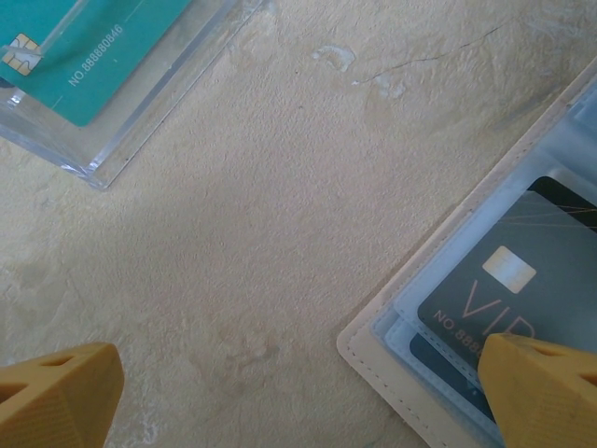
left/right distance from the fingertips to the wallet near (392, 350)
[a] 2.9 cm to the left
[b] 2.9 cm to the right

b

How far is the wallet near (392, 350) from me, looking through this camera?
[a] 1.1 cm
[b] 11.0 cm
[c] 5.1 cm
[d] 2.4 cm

b

